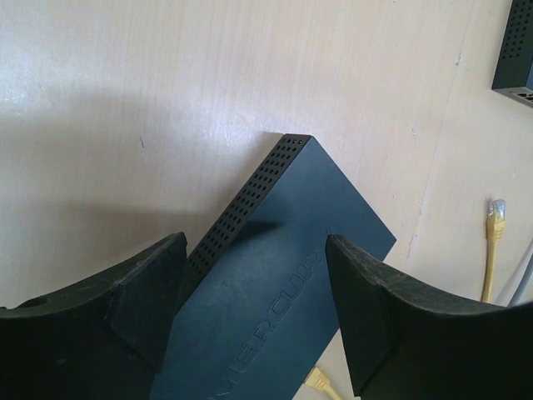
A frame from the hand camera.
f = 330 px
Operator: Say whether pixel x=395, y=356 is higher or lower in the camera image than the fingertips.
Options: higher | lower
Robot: lower
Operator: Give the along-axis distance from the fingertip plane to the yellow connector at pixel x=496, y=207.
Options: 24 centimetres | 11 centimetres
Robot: 11 centimetres
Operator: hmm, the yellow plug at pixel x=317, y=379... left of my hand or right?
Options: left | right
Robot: right
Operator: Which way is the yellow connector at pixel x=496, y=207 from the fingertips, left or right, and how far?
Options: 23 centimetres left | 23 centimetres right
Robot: 23 centimetres right
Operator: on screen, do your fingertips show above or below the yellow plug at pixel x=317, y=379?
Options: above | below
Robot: above
